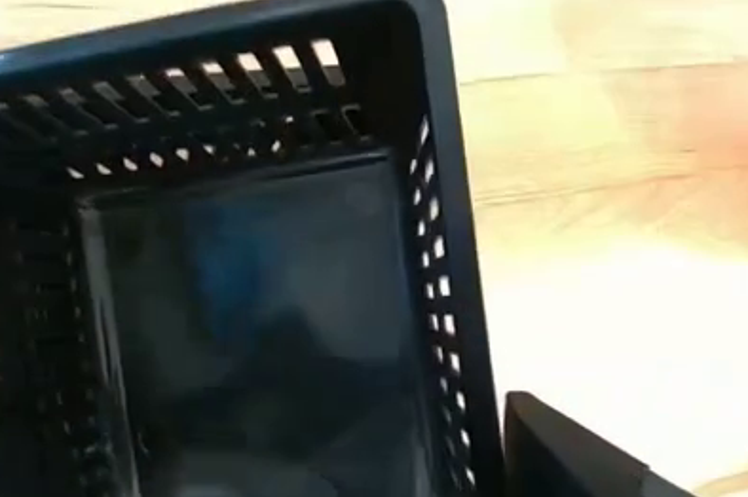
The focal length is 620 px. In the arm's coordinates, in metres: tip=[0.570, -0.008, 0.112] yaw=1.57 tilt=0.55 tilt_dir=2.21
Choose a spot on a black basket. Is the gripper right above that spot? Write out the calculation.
Black basket: pixel (274, 99)
Going straight down, the gripper lands at: (458, 438)
Error right in the picture ≈ -0.021 m
Error up in the picture ≈ 0.070 m
Picture right, in the arm's axes = (cos(yaw), sin(yaw)) = (cos(1.57), sin(1.57)) = (0.001, 1.000)
Picture up, in the arm's axes = (-sin(yaw), cos(yaw)) = (-1.000, 0.001)
Move = error right × picture right + error up × picture up = -0.021 × (0.001, 1.000) + 0.070 × (-1.000, 0.001) = (-0.070, -0.021) m
New position = tip + move = (0.570, -0.008) + (-0.070, -0.021) = (0.500, -0.029) m
Distance to move = √((-0.070)² + (-0.021)²) = 0.073 m
Lined up (within 0.02 m)? 0.073 ≥ 0.02, so no
